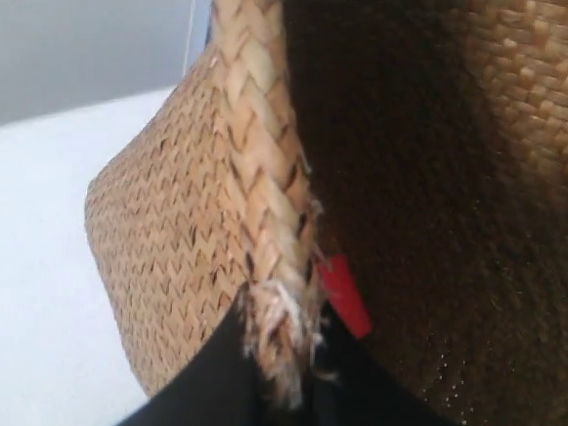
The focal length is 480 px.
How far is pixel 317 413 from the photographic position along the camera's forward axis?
68 millimetres

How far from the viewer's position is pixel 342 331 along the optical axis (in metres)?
0.086

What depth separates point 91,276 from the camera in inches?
19.67

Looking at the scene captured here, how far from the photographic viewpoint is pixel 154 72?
109.9 cm

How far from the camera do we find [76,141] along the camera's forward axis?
62.2cm

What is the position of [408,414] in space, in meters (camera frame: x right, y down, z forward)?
(0.017, 0.027, 0.068)

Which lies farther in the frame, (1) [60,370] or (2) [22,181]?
(2) [22,181]

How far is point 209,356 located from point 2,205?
1.751 feet

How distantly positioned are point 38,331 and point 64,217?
13.9 cm

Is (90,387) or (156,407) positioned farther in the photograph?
(90,387)

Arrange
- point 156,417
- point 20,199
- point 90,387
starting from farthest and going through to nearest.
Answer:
point 20,199, point 90,387, point 156,417

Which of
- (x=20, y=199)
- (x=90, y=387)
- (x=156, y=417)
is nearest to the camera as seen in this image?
(x=156, y=417)

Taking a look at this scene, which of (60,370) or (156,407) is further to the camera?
(60,370)

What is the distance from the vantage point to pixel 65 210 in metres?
0.545

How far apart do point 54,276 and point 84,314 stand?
0.054 m

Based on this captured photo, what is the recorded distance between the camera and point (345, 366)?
79 mm

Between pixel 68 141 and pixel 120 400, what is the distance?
0.346 metres

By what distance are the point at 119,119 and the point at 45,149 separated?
11.2cm

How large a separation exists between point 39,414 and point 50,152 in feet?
1.050

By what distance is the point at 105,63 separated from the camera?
996 millimetres

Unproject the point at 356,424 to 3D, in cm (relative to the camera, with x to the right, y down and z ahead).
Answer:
(0.9, 2.7, 6.5)

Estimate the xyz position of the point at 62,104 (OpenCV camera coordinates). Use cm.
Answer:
(-46.2, -22.7, 99.0)

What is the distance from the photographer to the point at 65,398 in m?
0.418
